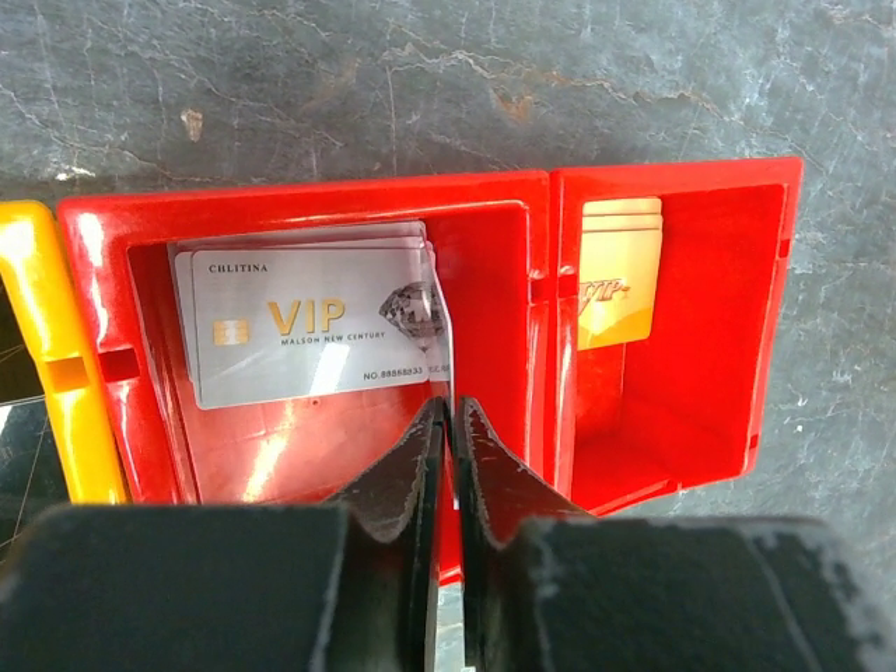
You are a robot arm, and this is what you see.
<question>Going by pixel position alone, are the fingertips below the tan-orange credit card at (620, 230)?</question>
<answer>Yes.</answer>
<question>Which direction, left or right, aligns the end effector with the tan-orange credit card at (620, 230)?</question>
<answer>Right.</answer>
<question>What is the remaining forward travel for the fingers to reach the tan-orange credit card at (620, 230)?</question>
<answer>Approximately 11.5 centimetres.</answer>
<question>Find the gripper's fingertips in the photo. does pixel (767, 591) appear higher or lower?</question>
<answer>Lower.</answer>
